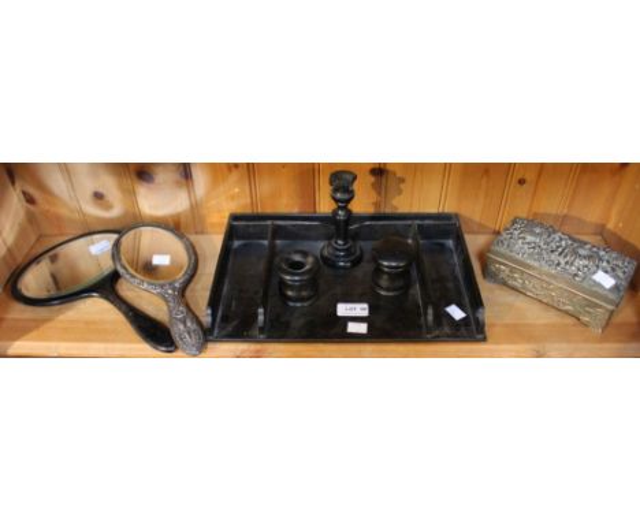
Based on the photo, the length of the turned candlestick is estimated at eleven centimetres.
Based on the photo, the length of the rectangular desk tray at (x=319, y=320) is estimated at twenty-nine centimetres.
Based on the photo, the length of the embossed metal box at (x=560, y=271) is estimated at fifteen centimetres.
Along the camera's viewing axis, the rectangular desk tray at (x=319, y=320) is seventy-eight centimetres out.
